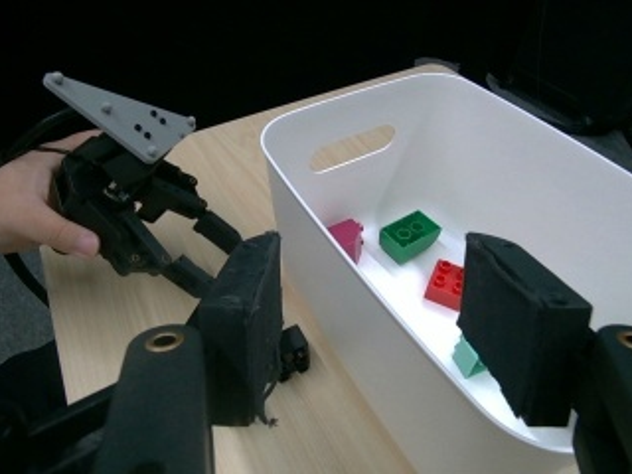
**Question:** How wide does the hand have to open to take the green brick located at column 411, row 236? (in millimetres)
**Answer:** 38 millimetres

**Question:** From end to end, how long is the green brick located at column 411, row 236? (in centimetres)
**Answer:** 5.4 centimetres

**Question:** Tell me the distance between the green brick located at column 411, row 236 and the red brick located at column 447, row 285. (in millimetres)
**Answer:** 60 millimetres

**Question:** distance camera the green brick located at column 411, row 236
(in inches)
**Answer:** 15.4 inches

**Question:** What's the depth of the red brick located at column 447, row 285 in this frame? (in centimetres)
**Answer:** 35.5 centimetres

